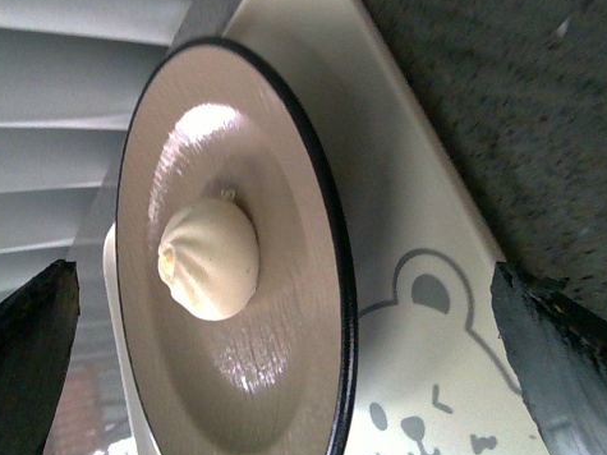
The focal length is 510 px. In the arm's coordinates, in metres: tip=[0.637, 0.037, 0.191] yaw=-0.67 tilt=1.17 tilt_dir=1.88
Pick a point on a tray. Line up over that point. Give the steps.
Tray: at (384, 219)
Going straight down, the gripper lands at: (553, 247)
Offset right in the image ≈ -0.060 m
Offset up in the image ≈ 0.002 m
Image right, in the arm's axes = (cos(yaw), sin(yaw)) = (cos(-0.67), sin(-0.67)) = (0.784, -0.621)
Image up, in the arm's axes = (-sin(yaw), cos(yaw)) = (0.621, 0.784)
Move = offset right * image right + offset up * image up = -0.060 * (0.784, -0.621) + 0.002 * (0.621, 0.784) = (-0.046, 0.039) m
Target = tip + move = (0.637, 0.037) + (-0.046, 0.039) = (0.591, 0.076) m
Length of the move = sqrt((-0.046)^2 + 0.039^2) = 0.060 m
Lined up before moving (within 0.02 m)? 0.060 >= 0.02, so no
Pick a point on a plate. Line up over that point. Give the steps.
Plate: at (256, 386)
Going straight down, the gripper lands at: (553, 247)
Offset right in the image ≈ -0.118 m
Offset up in the image ≈ -0.080 m
Image right, in the arm's axes = (cos(yaw), sin(yaw)) = (cos(-0.67), sin(-0.67)) = (0.784, -0.621)
Image up, in the arm's axes = (-sin(yaw), cos(yaw)) = (0.621, 0.784)
Move = offset right * image right + offset up * image up = -0.118 * (0.784, -0.621) + (-0.080) * (0.621, 0.784) = (-0.142, 0.011) m
Target = tip + move = (0.637, 0.037) + (-0.142, 0.011) = (0.495, 0.048) m
Length of the move = sqrt((-0.142)^2 + 0.011^2) = 0.142 m
Lined up before moving (within 0.02 m)? 0.142 >= 0.02, so no
